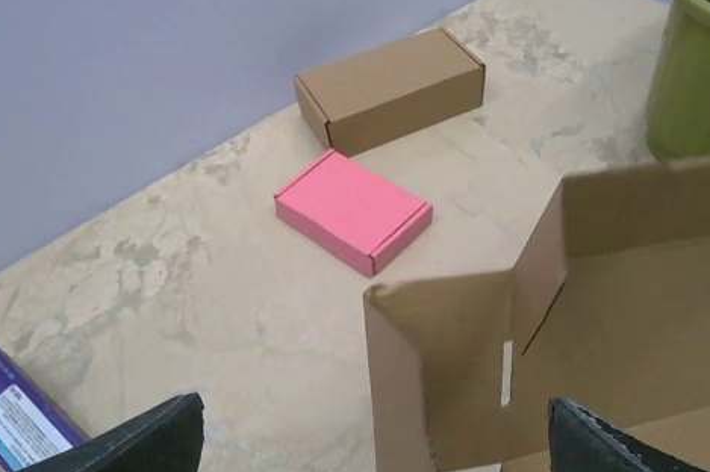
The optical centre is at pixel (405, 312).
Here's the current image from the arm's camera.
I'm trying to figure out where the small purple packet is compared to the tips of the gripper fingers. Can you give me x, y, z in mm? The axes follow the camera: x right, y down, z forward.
-261, 58, 264
